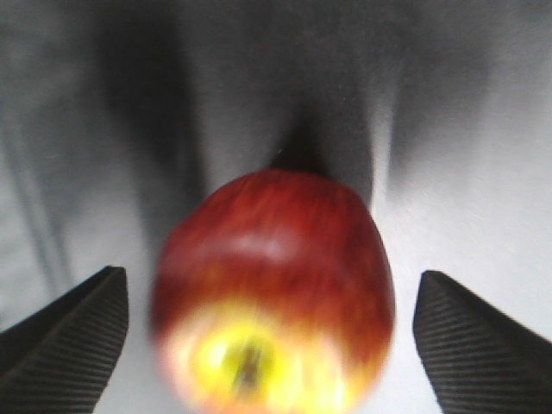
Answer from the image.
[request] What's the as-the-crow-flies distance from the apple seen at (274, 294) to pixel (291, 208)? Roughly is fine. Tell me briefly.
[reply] 2 centimetres or so.
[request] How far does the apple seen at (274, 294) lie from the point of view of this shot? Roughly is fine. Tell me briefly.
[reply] Roughly 10 centimetres.
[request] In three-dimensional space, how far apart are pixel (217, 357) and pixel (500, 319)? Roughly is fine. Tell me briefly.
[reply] Around 6 centimetres.
